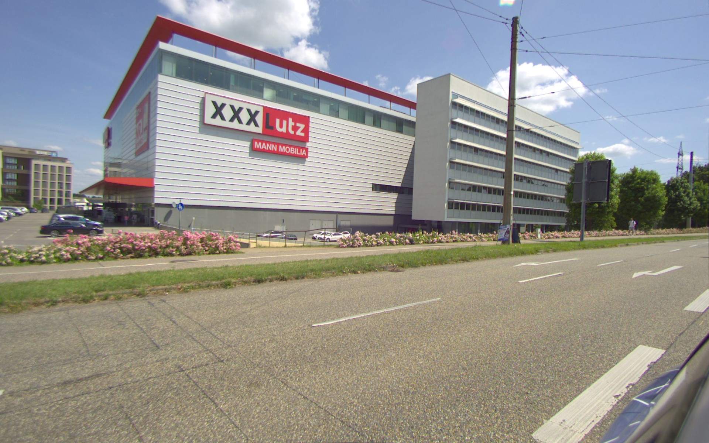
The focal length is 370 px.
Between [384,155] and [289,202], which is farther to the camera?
[384,155]

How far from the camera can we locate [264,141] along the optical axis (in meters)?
59.5

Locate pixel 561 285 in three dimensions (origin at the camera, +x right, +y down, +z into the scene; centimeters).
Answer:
(483, 150, 836)

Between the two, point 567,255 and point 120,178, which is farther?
point 120,178

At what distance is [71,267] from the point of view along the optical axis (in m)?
9.25

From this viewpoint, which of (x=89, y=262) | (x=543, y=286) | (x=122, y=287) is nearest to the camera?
(x=122, y=287)

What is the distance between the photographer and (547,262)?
43.2ft

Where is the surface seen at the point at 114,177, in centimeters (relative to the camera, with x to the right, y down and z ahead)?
(-3028, -498, 4714)

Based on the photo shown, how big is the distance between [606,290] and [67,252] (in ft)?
44.8

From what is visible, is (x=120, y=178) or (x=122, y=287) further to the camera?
(x=120, y=178)

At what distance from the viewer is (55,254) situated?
33.7ft

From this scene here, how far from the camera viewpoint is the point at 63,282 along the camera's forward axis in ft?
22.6

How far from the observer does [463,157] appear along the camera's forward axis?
66.0 meters

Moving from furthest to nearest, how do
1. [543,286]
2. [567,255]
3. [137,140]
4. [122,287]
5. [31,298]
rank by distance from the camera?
1. [137,140]
2. [567,255]
3. [543,286]
4. [122,287]
5. [31,298]

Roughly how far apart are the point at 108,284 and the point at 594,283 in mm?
10445

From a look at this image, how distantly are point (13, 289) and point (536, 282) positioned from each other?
10481 millimetres

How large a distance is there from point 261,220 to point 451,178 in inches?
1293

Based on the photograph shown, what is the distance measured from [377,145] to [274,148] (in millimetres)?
23776

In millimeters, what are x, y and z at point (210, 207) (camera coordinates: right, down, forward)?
(-20948, -1447, 55038)

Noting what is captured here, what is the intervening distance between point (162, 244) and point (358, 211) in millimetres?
61836

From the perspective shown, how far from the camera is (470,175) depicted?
6751 cm

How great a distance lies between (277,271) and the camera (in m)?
8.92

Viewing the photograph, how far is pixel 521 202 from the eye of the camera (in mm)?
79781
